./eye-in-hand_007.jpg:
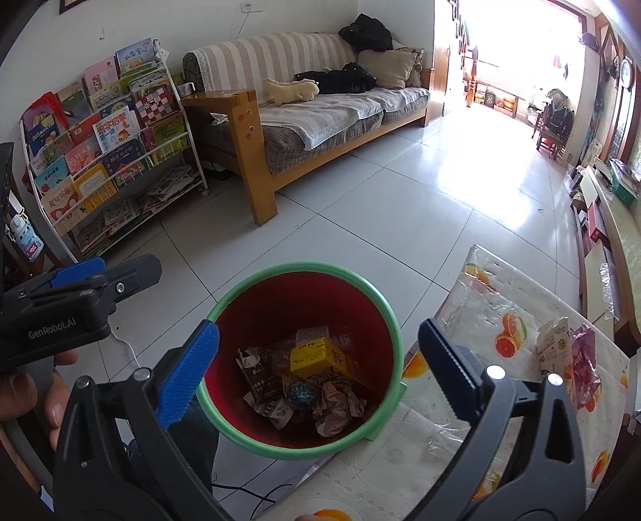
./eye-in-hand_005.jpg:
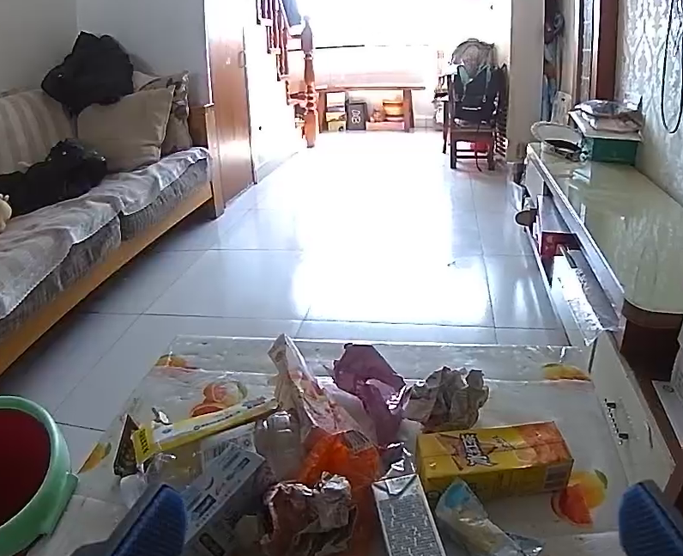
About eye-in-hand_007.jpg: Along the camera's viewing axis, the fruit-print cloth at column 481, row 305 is 29.8 cm out.
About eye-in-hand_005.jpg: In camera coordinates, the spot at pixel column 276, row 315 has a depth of 168.4 cm.
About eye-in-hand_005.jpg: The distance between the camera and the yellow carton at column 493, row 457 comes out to 40.9 cm.
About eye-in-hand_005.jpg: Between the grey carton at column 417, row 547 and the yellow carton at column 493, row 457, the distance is 12.5 cm.
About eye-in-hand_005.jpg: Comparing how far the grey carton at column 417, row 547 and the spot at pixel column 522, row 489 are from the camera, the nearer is the grey carton at column 417, row 547.
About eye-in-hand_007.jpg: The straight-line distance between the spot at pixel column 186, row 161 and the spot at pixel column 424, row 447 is 169.2 cm.
